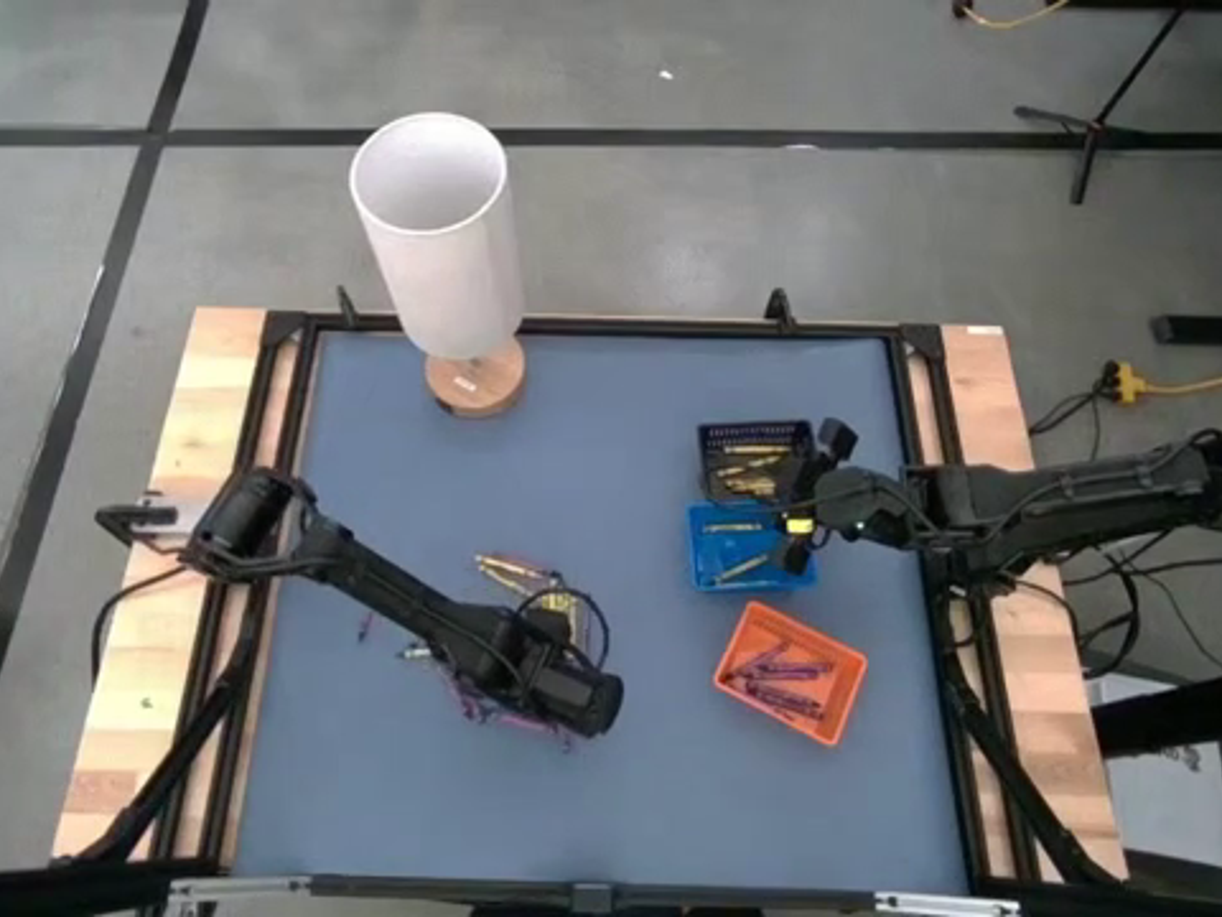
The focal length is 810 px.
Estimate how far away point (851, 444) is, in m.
0.92
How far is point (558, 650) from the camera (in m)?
0.89
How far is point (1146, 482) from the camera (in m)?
0.72
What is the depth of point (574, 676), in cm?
78.7
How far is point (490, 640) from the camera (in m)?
0.75
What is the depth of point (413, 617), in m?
0.71
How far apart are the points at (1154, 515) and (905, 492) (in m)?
0.24
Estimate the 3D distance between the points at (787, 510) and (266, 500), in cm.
51.3
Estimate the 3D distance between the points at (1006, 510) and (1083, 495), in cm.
6.5
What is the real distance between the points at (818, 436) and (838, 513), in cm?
15.5
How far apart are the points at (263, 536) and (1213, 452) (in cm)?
87.0
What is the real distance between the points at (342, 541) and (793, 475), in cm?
46.1
